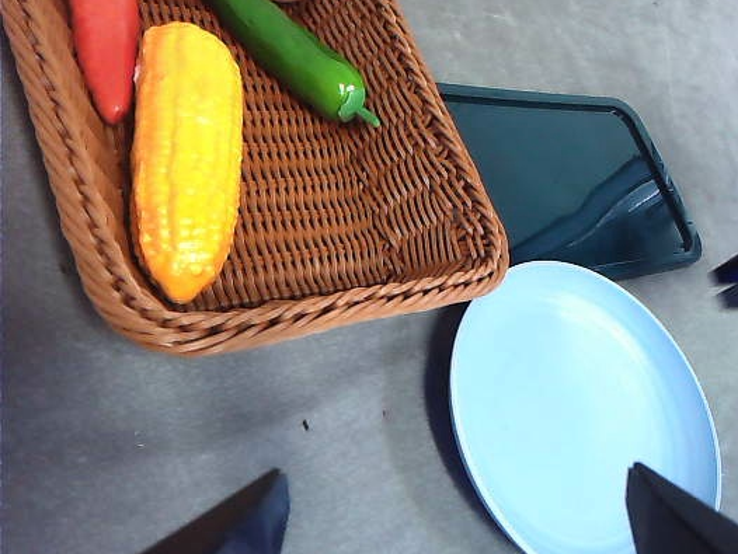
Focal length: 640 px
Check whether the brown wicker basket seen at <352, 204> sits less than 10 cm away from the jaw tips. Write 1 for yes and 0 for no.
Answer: 0
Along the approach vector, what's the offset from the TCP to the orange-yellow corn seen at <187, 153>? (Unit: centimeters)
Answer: The orange-yellow corn seen at <187, 153>: 17 cm.
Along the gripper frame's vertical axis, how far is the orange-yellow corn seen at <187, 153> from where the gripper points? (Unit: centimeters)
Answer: The up/down move of the end effector in its own frame that lines it up with the orange-yellow corn seen at <187, 153> is 5 cm up.
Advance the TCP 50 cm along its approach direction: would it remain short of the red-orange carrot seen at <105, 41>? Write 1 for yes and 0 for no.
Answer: 0
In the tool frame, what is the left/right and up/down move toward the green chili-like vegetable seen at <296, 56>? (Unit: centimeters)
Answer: It's 9 cm left and 9 cm up in the gripper's frame.
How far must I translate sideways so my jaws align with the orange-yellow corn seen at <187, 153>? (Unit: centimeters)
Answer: It's 11 cm left.
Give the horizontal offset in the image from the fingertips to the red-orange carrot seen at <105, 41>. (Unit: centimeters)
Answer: From here, 16 cm left.
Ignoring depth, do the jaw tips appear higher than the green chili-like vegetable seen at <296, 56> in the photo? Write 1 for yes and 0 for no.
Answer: 0.
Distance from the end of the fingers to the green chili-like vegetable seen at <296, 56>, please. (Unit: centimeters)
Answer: That's about 30 cm.
